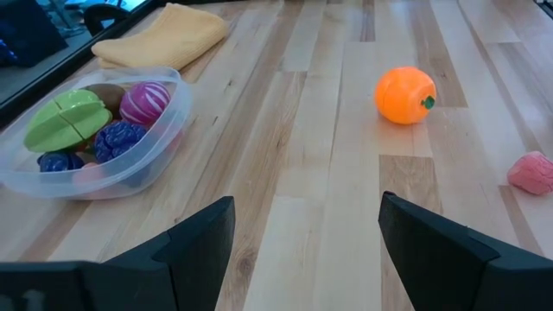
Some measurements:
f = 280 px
gap fingertips the orange toy fruit: 204mm.
fingertip plane to the small pink crinkled toy at (530,172): 97mm.
TCP lateral offset to the small pink crinkled toy at (530,172): Right by 180mm.
